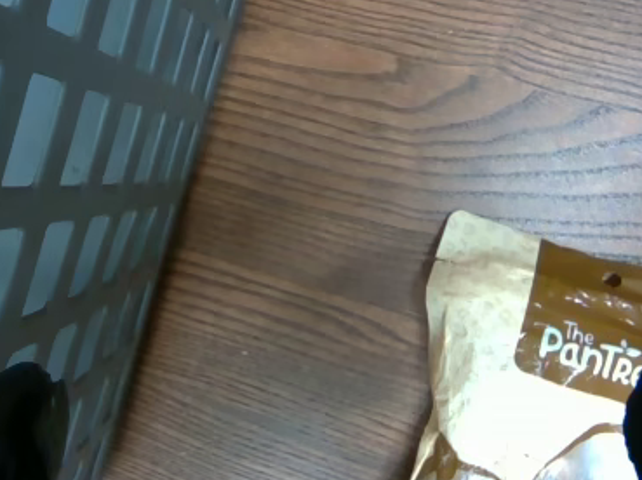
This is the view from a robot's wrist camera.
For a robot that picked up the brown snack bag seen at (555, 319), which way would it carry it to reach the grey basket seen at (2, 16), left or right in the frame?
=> left
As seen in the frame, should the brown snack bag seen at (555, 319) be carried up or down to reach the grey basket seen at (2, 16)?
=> up
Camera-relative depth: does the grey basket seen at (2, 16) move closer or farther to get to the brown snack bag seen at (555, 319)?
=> farther
